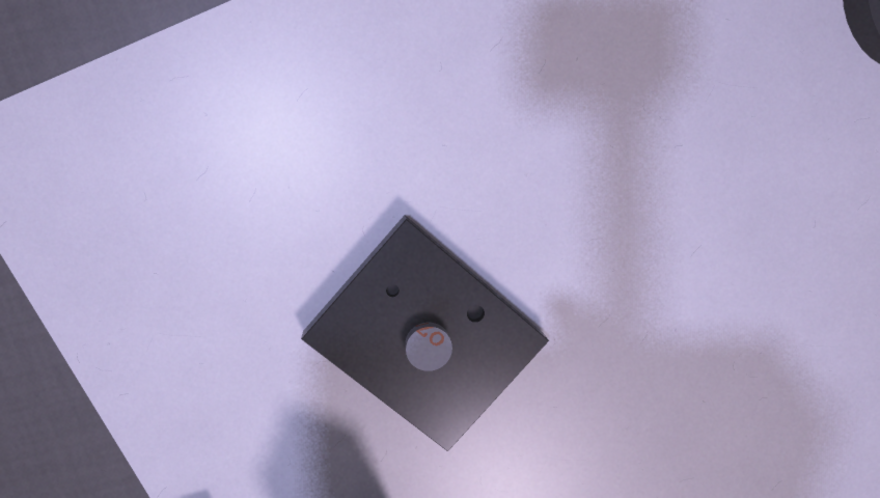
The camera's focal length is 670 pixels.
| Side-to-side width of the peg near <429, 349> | 2.2 centimetres |
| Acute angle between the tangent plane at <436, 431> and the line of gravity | 90 degrees |
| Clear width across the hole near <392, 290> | 0.6 centimetres |
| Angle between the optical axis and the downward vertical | 13 degrees |
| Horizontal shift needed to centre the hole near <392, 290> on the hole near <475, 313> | 4.2 centimetres |
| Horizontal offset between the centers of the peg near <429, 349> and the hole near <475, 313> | 2.8 centimetres |
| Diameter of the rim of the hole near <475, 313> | 0.9 centimetres |
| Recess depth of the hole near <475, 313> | 0.5 centimetres |
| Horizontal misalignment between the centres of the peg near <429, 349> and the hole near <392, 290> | 3.2 centimetres |
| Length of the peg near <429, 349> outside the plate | 0.7 centimetres |
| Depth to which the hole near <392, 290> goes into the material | 0.4 centimetres |
